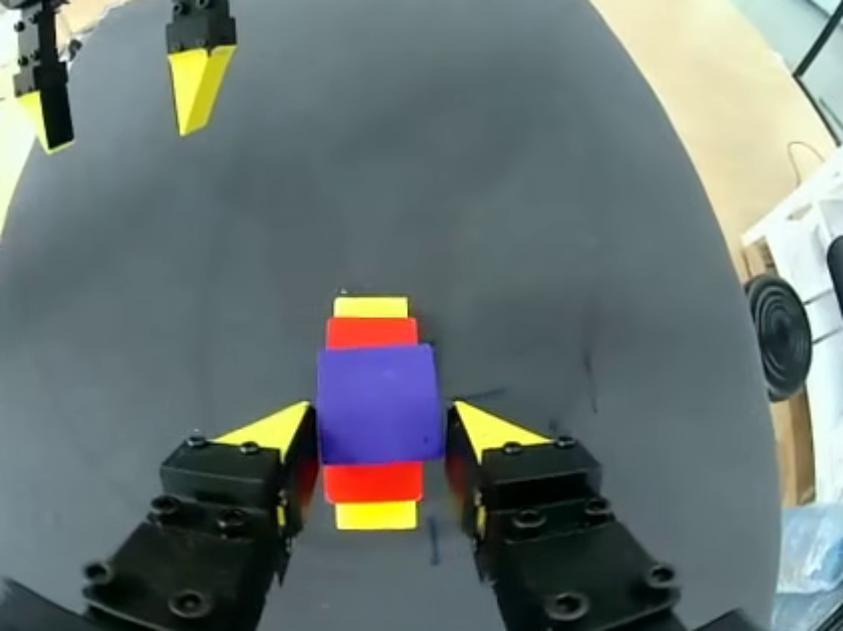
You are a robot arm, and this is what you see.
the purple cube width - 29 mm
depth reading for the purple cube - 92 mm
